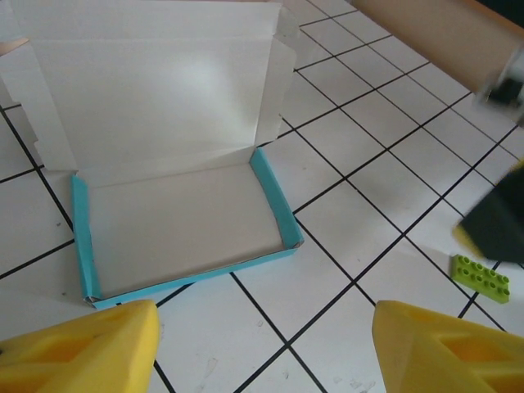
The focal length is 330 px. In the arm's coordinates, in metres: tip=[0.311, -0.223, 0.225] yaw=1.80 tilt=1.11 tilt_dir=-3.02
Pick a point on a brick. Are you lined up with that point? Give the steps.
Brick: at (481, 278)
Going straight down, the gripper lands at: (208, 391)
Offset right in the image ≈ 0.297 m
Offset up in the image ≈ 0.114 m
Image right, in the arm's axes = (cos(yaw), sin(yaw)) = (cos(1.80), sin(1.80)) = (-0.227, 0.974)
Image up, in the arm's axes = (-sin(yaw), cos(yaw)) = (-0.974, -0.227)
Move = offset right * image right + offset up * image up = 0.297 * (-0.227, 0.974) + 0.114 * (-0.974, -0.227) = (-0.178, 0.263) m
Target = tip + move = (0.311, -0.223) + (-0.178, 0.263) = (0.133, 0.040) m
Length of the move = sqrt((-0.178)^2 + 0.263^2) = 0.318 m
Lined up (within 0.02 m)? 0.318 >= 0.02, so no
